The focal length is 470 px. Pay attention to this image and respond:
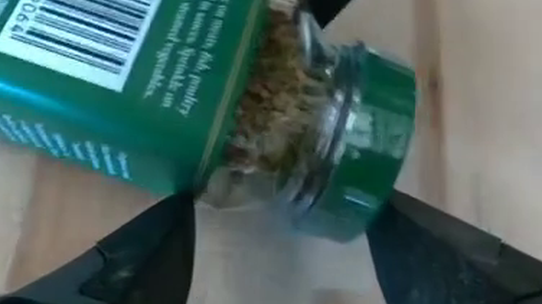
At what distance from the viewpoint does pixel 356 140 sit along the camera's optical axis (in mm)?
89

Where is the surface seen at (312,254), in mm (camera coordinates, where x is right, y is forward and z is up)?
(11, 132, -28)

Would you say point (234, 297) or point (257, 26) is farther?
point (234, 297)

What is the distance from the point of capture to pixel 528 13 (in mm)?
185

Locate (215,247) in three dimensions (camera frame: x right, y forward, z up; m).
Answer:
(-0.015, 0.124, -0.025)

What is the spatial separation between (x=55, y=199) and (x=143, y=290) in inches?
2.49

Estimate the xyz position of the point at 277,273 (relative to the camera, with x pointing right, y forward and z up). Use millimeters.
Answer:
(1, 128, -32)

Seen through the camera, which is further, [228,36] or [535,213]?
[535,213]

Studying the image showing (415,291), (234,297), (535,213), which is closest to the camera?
(415,291)

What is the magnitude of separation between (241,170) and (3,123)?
0.160 ft

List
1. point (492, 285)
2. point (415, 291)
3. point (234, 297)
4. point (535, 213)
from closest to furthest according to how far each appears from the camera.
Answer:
point (492, 285) < point (415, 291) < point (234, 297) < point (535, 213)

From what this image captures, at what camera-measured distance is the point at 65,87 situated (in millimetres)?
77

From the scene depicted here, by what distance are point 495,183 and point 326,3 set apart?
90 millimetres

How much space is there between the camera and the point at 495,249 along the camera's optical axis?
0.241ft

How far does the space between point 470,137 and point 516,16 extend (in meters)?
0.060

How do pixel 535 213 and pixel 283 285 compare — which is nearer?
pixel 283 285

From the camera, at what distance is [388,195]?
9.4 cm

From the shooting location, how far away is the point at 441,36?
16.9 centimetres

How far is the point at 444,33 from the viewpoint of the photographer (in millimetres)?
170

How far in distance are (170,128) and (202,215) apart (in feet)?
0.162

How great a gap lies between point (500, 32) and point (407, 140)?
113 millimetres

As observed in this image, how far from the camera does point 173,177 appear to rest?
0.091 meters

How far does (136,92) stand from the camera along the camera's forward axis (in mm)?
80
